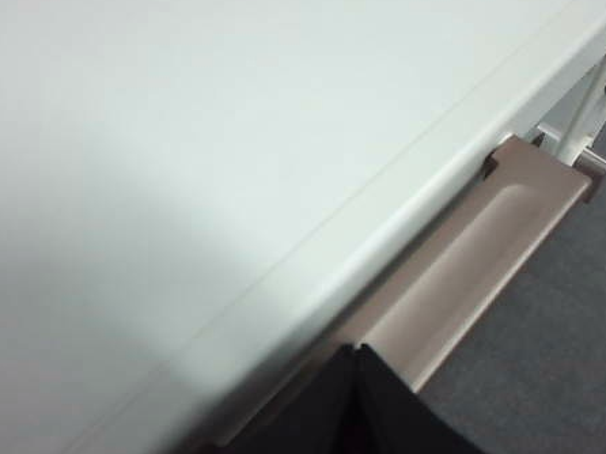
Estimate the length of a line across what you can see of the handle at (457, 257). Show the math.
Physical size ≈ 2.3 cm
Edge pixels: (429, 234), (498, 292)
Size in pixels = √((498 - 429)² + (292 - 234)²) = 90 px
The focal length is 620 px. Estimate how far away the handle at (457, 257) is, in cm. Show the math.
Depth = focal length × physical size / size in pixels = 620 × 2.3 / 90 = 15.8 cm
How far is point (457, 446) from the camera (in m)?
0.088
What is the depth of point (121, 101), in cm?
16.3
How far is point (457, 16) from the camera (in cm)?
18.8
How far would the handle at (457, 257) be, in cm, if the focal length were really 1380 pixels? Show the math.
Depth = focal length × physical size / size in pixels = 1380 × 2.3 / 90 = 35.3 cm
